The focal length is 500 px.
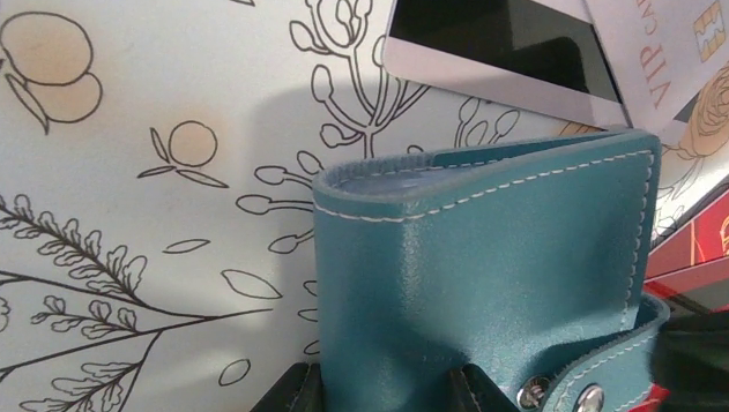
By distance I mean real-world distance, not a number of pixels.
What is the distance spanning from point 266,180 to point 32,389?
4.6 centimetres

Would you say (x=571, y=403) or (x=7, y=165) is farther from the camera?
(x=571, y=403)

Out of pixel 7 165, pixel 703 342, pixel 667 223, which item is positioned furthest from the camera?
pixel 667 223

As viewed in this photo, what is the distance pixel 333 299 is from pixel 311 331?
19 millimetres

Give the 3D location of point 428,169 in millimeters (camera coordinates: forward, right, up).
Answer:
(86, 11, 6)

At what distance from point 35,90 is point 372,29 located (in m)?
0.047

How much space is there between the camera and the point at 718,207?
0.135 metres

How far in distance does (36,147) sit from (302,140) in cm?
3.5

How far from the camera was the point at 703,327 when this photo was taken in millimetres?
85

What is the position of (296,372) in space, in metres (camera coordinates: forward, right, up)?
(0.086, -0.012, -0.029)

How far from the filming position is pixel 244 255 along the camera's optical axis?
0.268ft

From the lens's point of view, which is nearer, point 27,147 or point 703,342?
point 27,147

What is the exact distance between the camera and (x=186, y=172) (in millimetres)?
73

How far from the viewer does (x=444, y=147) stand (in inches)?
3.60

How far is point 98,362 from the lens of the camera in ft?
0.255

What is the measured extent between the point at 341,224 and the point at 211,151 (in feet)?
0.073

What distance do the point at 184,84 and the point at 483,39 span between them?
5.0cm

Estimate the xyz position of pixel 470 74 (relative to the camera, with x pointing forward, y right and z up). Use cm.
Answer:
(8.8, 1.9, 2.3)

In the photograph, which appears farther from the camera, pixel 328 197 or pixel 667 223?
pixel 667 223

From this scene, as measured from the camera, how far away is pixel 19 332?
7.1 cm

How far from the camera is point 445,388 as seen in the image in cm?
8.8

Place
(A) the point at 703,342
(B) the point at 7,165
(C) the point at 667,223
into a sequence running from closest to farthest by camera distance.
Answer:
1. (B) the point at 7,165
2. (A) the point at 703,342
3. (C) the point at 667,223

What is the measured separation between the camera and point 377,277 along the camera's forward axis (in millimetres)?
73
